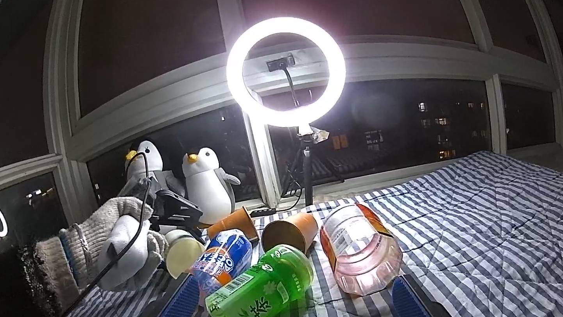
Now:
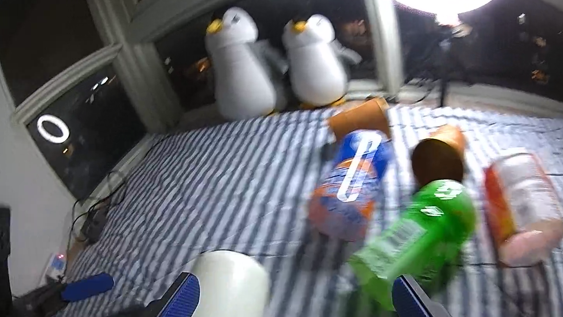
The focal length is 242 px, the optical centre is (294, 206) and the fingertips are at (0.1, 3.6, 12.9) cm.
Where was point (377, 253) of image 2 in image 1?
[217, 294]
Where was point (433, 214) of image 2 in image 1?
[265, 268]
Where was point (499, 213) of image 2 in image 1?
[329, 256]
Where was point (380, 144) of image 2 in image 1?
[240, 236]
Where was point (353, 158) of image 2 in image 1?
[216, 246]
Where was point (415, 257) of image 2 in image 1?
[244, 294]
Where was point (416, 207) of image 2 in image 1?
[254, 266]
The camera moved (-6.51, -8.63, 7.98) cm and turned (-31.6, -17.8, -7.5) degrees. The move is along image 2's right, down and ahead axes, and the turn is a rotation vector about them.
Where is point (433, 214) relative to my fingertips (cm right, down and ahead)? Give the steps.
Match in image 1: (265, 268)
Lens distortion: too large to triangulate
Depth ≈ 17.3 cm
Right of the camera ≈ 11.2 cm
Down from the camera ≈ 0.7 cm
Offset = (right, down, depth) - fingertips = (11.2, 0.7, 17.3) - (0.1, 3.6, 12.9) = (11.1, -2.9, 4.4) cm
Would closing now pinch that exact spot? no
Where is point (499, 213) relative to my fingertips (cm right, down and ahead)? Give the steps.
Match in image 1: (329, 256)
Lens distortion: significant, but it mostly cancels in the depth
With the camera's turn undone = (329, 256) rotated by (31.6, 17.8, 7.5) degrees = (419, 126)
Disparity in y = 126 - 213 = -87 px
Pixels from centre = 126 - 206 = -80 px
Depth = (focal length · move down - pixels from centre · move ahead) / disparity = (242 · (-8.63) - (-80) · 7.98) / (-87) = (-2088.46 - (-638.4)) / (-87) = -1450.06 / (-87) = 16.7 cm
Right of the camera ≈ 19.3 cm
Down from the camera ≈ 0.7 cm
Offset = (right, down, depth) - fingertips = (19.3, 0.7, 16.7) - (0.1, 3.6, 12.9) = (19.2, -2.9, 3.8) cm
Would closing now pinch that exact spot? no
